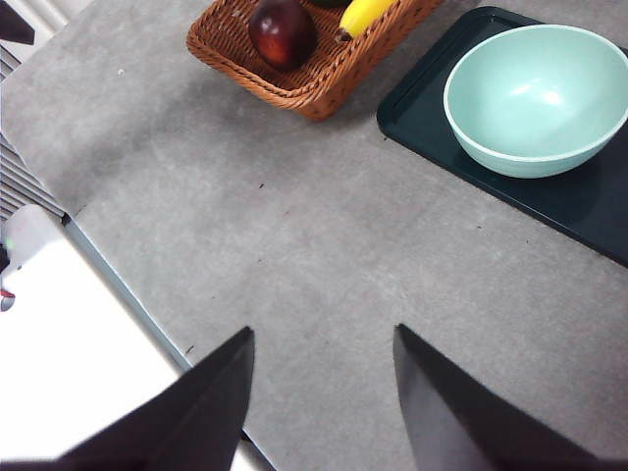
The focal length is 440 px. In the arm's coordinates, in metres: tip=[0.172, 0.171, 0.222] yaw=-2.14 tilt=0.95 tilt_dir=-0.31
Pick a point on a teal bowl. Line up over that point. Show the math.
Teal bowl: at (535, 98)
Spot straight below the gripper: (425, 430)
Offset right in the image: about 0.117 m
Offset up in the image: about 0.242 m
Image right, in the arm's axes = (cos(yaw), sin(yaw)) = (cos(-2.14), sin(-2.14)) = (-0.539, -0.842)
Image up, in the arm's axes = (-sin(yaw), cos(yaw)) = (0.842, -0.539)
Move = offset right * image right + offset up * image up = 0.117 * (-0.539, -0.842) + 0.242 * (0.842, -0.539) = (0.141, -0.229) m
Target = tip + move = (0.172, 0.171) + (0.141, -0.229) = (0.313, -0.058) m
Length of the move = sqrt(0.141^2 + (-0.229)^2) = 0.269 m
Lined up already (within 0.02 m)? 0.269 >= 0.02, so no
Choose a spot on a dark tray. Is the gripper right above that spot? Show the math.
Dark tray: at (583, 201)
Spot straight below the gripper: (425, 430)
Offset right in the image: about 0.128 m
Offset up in the image: about 0.146 m
Image right, in the arm's axes = (cos(yaw), sin(yaw)) = (cos(-2.14), sin(-2.14)) = (-0.539, -0.842)
Image up, in the arm's axes = (-sin(yaw), cos(yaw)) = (0.842, -0.539)
Move = offset right * image right + offset up * image up = 0.128 * (-0.539, -0.842) + 0.146 * (0.842, -0.539) = (0.054, -0.186) m
Target = tip + move = (0.172, 0.171) + (0.054, -0.186) = (0.226, -0.015) m
Length of the move = sqrt(0.054^2 + (-0.186)^2) = 0.194 m
Lined up (within 0.02 m)? 0.194 >= 0.02, so no
